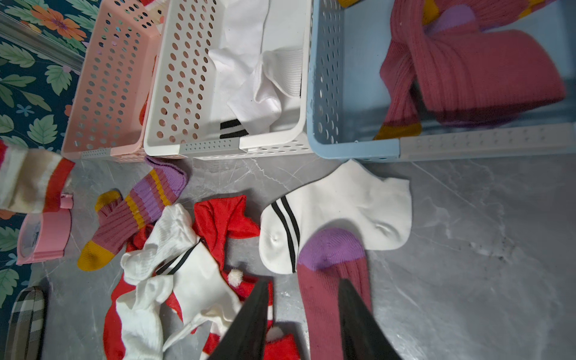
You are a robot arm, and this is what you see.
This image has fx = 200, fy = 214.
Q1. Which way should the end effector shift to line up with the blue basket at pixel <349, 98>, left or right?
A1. right

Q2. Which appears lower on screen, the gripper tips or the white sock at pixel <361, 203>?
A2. the gripper tips

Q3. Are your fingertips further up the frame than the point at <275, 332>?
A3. yes

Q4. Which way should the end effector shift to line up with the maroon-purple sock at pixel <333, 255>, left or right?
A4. right

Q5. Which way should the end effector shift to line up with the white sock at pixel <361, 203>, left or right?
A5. right

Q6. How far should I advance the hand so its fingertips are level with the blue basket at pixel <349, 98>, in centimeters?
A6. 18.9

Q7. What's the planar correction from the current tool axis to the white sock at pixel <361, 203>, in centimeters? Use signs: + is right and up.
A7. (6.5, -3.1)

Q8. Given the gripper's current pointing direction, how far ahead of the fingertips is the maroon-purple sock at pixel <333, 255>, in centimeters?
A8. 8.7

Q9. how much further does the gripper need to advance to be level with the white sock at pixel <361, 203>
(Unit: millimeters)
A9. 115

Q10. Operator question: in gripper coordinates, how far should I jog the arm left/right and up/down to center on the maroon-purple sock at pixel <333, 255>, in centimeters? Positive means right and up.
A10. (3.5, -7.2)

